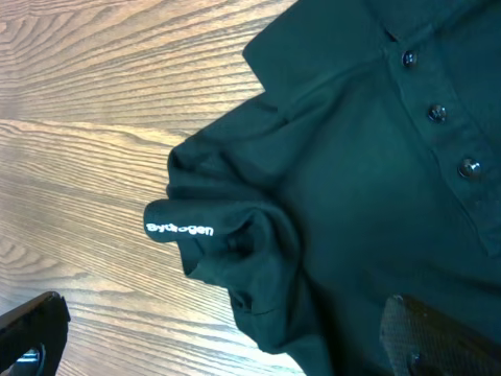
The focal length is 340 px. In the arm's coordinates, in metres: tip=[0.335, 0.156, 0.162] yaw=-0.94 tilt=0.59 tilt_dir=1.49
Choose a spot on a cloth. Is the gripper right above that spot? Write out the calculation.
Cloth: at (363, 191)
Where the gripper would land: (332, 223)
Gap right in the image ~ 0.021 m
Gap up in the image ~ 0.024 m
Image right, in the arm's axes = (cos(yaw), sin(yaw)) = (cos(-0.94), sin(-0.94)) = (0.590, -0.808)
Image up, in the arm's axes = (-sin(yaw), cos(yaw)) = (0.808, 0.590)
Move = gap right * image right + gap up * image up = 0.021 * (0.590, -0.808) + 0.024 * (0.808, 0.590) = (0.032, -0.003) m
New position = tip + move = (0.335, 0.156) + (0.032, -0.003) = (0.367, 0.153) m
Distance to move = sqrt(0.032**2 + (-0.003)**2) = 0.032 m
Lined up (within 0.02 m)? 0.032 >= 0.02, so no
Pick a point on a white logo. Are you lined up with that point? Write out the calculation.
White logo: at (193, 230)
Where the gripper would land: (332, 223)
Gap right in the image ~ -0.091 m
Gap up in the image ~ -0.006 m
Image right, in the arm's axes = (cos(yaw), sin(yaw)) = (cos(-0.94), sin(-0.94)) = (0.590, -0.808)
Image up, in the arm's axes = (-sin(yaw), cos(yaw)) = (0.808, 0.590)
Move = gap right * image right + gap up * image up = -0.091 * (0.590, -0.808) + (-0.006) * (0.808, 0.590) = (-0.059, 0.070) m
New position = tip + move = (0.335, 0.156) + (-0.059, 0.070) = (0.276, 0.226) m
Distance to move = sqrt((-0.059)**2 + 0.070**2) = 0.092 m
Lined up (within 0.02 m)? 0.092 >= 0.02, so no
